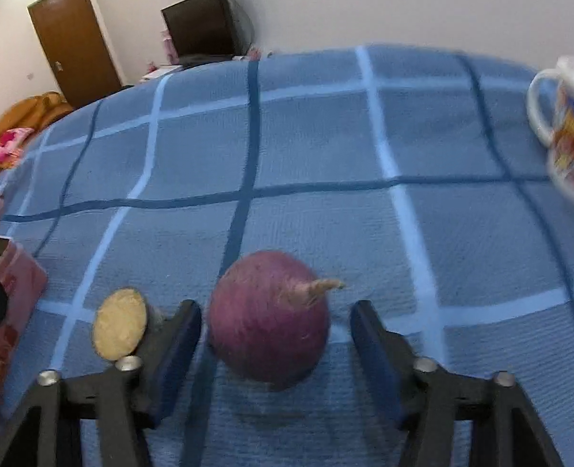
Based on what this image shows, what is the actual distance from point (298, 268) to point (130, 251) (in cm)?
13.6

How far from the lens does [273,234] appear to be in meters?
0.18

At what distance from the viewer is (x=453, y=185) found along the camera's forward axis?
17.8cm

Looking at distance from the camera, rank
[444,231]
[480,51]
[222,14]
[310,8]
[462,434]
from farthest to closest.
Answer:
[222,14] → [310,8] → [480,51] → [444,231] → [462,434]

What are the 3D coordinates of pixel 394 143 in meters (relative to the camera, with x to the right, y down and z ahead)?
(0.086, -0.071, 0.214)

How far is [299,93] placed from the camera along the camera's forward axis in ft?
0.77

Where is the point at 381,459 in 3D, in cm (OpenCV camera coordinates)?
(3.8, 8.8, 8.5)

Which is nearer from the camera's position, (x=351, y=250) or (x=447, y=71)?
(x=351, y=250)

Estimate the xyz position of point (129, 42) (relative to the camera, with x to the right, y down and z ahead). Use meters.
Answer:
(-1.808, -2.226, 2.504)

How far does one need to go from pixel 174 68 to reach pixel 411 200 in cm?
219.4

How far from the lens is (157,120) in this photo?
257 mm

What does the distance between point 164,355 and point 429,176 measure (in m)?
0.19

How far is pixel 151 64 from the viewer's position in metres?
2.03

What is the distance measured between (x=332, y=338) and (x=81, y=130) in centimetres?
36.2

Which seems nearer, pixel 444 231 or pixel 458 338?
pixel 458 338

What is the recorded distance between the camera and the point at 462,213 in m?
0.16

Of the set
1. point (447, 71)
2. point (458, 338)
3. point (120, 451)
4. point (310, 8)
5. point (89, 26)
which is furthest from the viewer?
point (89, 26)

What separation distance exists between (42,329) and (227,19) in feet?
5.53

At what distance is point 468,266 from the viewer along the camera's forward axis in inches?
5.31

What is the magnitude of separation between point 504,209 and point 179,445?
229mm

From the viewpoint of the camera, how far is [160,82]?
266 mm

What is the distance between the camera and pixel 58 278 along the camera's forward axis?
17.6 centimetres

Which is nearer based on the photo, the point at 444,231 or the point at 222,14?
the point at 444,231
